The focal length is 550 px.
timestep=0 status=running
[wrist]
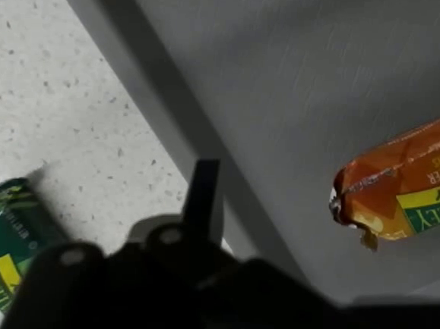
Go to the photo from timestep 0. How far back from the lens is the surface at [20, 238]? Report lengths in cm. about 27.0 centimeters
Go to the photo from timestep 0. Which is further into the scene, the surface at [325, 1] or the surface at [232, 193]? the surface at [232, 193]
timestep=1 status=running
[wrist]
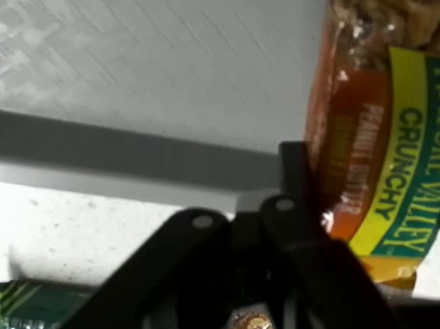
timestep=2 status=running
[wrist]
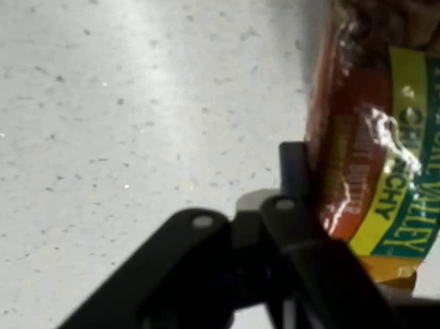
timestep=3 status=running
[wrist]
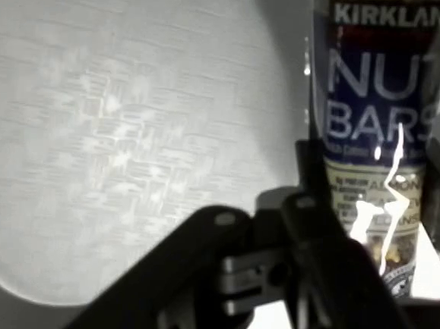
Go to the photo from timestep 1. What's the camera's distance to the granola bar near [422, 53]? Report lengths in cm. about 11.6 centimeters
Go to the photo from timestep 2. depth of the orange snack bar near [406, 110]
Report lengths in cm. about 12.4 centimeters
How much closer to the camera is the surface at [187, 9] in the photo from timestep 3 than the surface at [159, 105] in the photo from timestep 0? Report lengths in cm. 3.9 centimeters
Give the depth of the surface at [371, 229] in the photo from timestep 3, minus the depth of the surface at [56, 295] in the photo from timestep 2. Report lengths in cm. -14.1 centimeters
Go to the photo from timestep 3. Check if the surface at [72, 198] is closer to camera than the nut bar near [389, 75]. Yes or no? no
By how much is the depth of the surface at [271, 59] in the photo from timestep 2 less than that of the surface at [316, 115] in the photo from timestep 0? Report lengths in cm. 8.3 centimeters
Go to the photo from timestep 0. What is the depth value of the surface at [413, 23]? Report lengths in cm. about 22.9 centimeters
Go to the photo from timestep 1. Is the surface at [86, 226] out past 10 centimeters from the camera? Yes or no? yes
